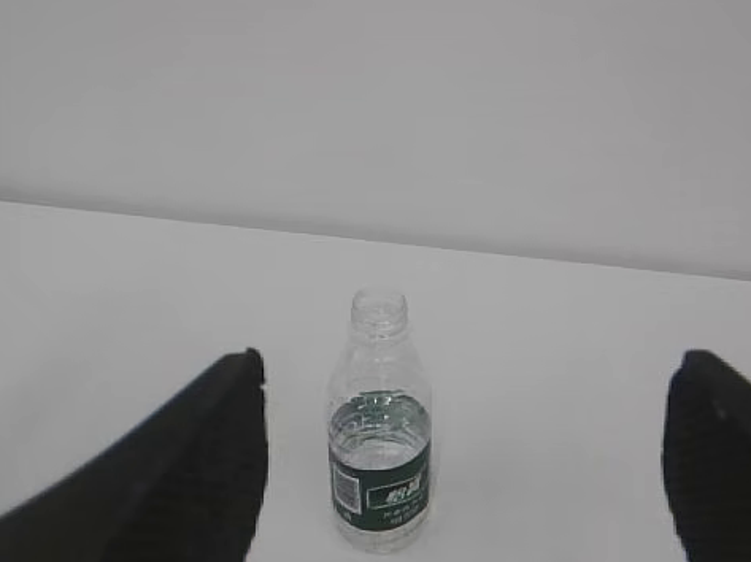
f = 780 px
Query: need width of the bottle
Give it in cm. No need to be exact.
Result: ~6 cm
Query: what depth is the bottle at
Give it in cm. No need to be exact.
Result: ~42 cm
